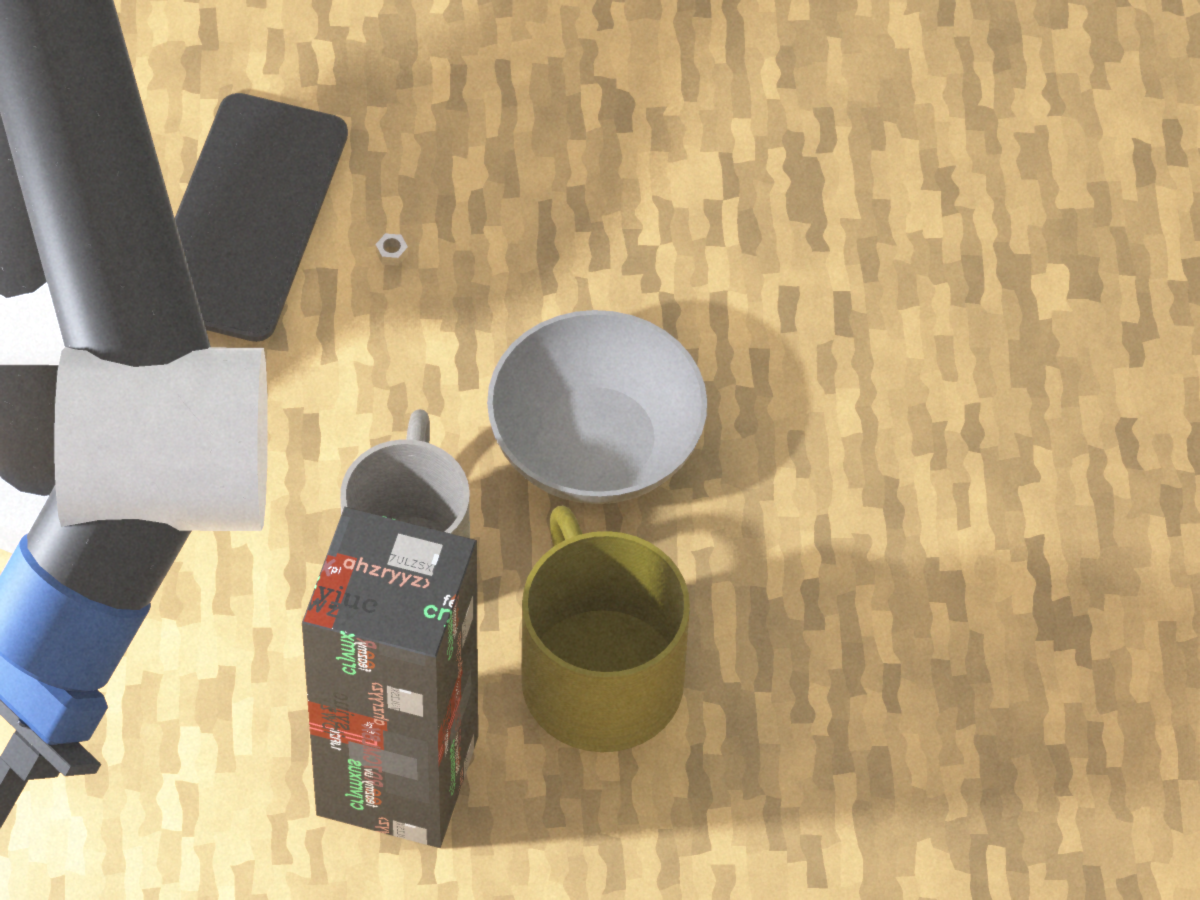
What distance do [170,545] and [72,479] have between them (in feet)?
0.192

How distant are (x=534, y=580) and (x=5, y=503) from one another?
0.301 metres

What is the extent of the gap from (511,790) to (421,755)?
0.117 m

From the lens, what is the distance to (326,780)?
235.5 cm

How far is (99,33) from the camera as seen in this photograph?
1963 mm

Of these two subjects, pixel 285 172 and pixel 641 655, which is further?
pixel 285 172

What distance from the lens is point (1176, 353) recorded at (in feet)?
8.395

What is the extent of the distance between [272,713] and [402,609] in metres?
0.230

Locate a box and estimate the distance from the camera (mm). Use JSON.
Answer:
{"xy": [392, 675], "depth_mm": 2235}

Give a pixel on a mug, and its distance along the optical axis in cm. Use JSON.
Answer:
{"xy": [603, 638], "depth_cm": 245.0}

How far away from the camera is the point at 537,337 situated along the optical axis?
2.514 meters

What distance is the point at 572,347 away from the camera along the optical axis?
252.8 cm

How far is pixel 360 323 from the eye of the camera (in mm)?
2559

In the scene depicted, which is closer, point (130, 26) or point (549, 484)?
point (549, 484)

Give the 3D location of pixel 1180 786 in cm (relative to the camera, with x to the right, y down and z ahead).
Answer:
(31.2, 18.1, 241.4)

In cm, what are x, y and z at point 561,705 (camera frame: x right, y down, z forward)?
(-2.0, 13.6, 238.6)

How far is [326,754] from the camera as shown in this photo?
91.70 inches

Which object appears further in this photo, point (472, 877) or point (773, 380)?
point (773, 380)

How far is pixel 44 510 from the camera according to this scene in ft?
6.416
